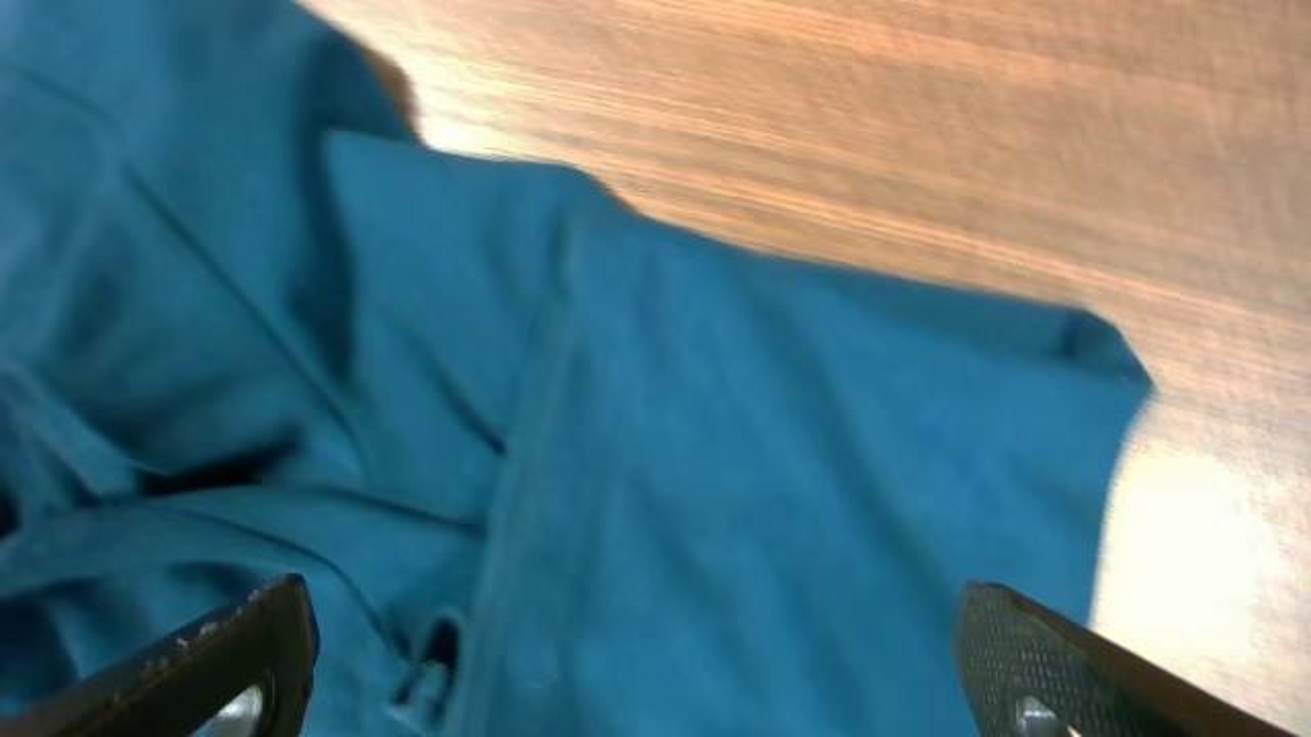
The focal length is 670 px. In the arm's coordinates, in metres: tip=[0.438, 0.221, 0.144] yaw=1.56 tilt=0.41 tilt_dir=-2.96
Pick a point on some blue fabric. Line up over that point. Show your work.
Blue fabric: pixel (621, 443)
Spot straight below the gripper: (682, 466)
Offset right in the image ≈ -0.020 m
Offset up in the image ≈ 0.008 m
Image right, in the arm's axes = (cos(yaw), sin(yaw)) = (cos(1.56), sin(1.56)) = (0.011, 1.000)
Image up, in the arm's axes = (-sin(yaw), cos(yaw)) = (-1.000, 0.011)
Move = offset right · image right + offset up · image up = -0.020 · (0.011, 1.000) + 0.008 · (-1.000, 0.011) = (-0.008, -0.020) m
Goal = tip + move = (0.438, 0.221) + (-0.008, -0.020) = (0.430, 0.201) m
Length of the move = √((-0.008)² + (-0.020)²) = 0.022 m
Lined up before moving (within 0.02 m)? 0.022 ≥ 0.02, so no
